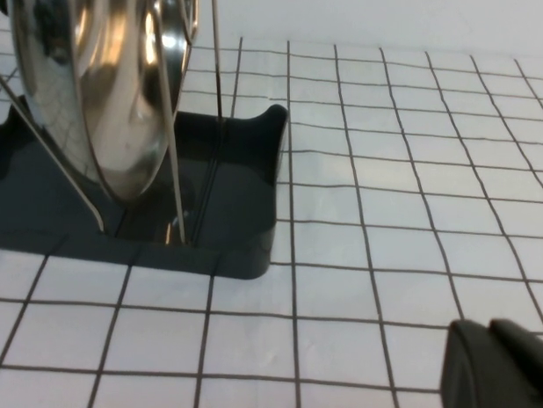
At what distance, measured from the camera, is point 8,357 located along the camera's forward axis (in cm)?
26.7

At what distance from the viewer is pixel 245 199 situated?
374mm

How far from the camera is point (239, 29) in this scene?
1.840ft

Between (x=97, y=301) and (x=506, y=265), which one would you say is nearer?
(x=97, y=301)

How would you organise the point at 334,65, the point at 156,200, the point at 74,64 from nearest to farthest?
1. the point at 74,64
2. the point at 156,200
3. the point at 334,65

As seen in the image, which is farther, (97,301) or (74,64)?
(97,301)

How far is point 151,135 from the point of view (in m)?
0.327

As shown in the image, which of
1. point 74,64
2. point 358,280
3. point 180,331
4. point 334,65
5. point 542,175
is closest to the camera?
point 74,64

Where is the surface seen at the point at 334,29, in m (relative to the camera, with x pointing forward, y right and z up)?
(0.562, 0.065, 0.182)

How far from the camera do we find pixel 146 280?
31.0 cm

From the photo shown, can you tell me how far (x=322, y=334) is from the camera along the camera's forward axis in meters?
0.293

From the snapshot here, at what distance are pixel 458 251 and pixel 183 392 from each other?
0.198 metres

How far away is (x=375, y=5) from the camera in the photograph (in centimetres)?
54.7

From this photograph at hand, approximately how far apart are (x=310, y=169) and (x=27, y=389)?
238 millimetres

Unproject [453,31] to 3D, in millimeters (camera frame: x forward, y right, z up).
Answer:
(565, 190, 180)

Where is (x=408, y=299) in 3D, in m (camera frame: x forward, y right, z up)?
(0.317, 0.081, -0.057)

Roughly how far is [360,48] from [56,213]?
36.0 centimetres

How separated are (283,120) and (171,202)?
0.350 ft

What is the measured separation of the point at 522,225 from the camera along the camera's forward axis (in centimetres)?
37.7

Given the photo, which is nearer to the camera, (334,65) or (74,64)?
(74,64)

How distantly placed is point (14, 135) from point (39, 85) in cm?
20.8

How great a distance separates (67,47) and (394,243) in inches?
9.19

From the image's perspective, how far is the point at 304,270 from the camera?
0.327 metres
